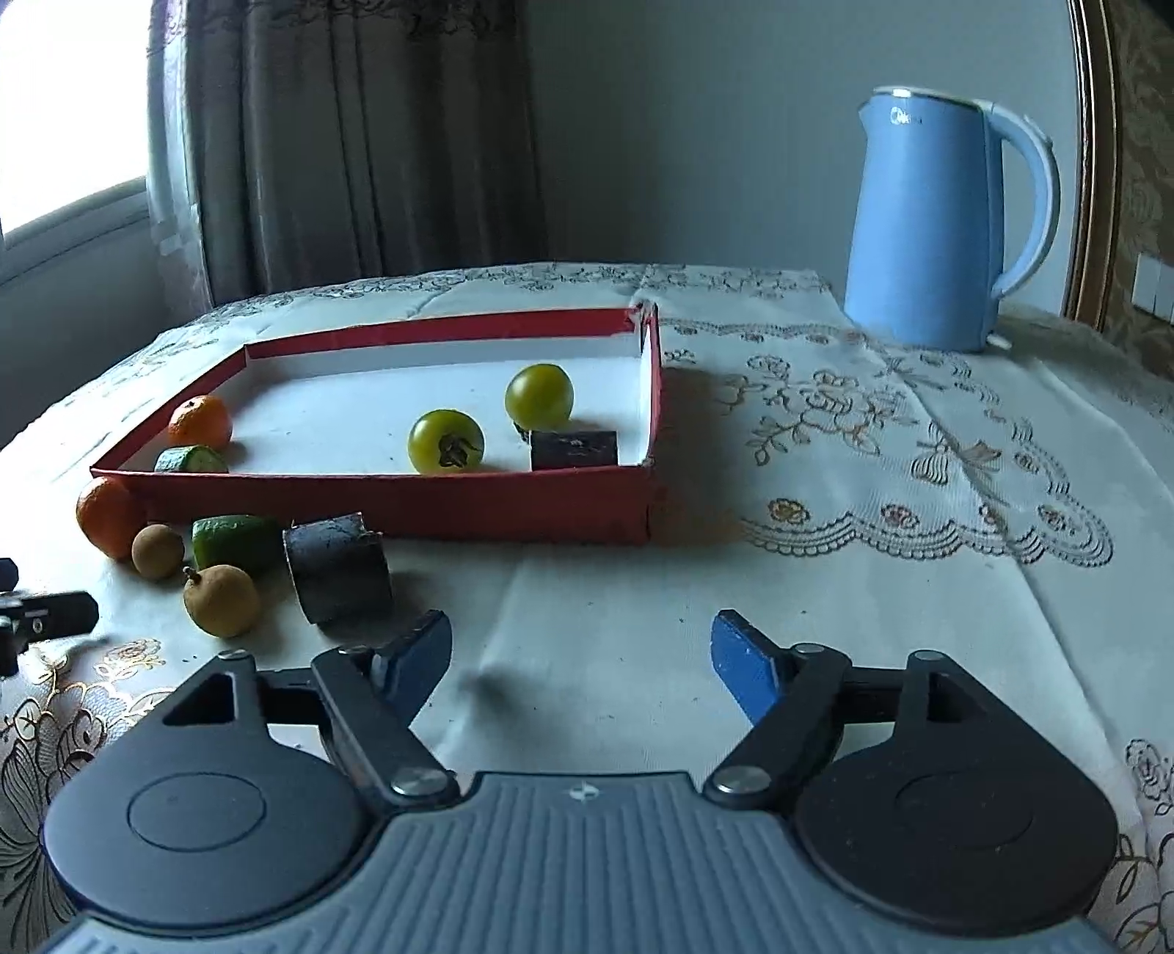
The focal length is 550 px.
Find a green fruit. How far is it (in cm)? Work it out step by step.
Position in the image: (540, 395)
Endpoints: (505, 397), (573, 397)
Span in the image = 573 - 505 = 68 px
True span ≈ 3.4 cm
Distance from the camera = focal length * true span / span in the image = 550 * 3.4 / 68 = 27.5 cm
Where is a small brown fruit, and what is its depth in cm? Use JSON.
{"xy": [156, 551], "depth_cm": 19.1}
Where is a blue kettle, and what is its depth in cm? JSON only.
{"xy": [927, 276], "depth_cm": 37.0}
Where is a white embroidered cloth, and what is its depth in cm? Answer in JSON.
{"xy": [980, 508], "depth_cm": 20.9}
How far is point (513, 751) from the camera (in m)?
0.137
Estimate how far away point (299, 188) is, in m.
0.774
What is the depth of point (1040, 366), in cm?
36.7
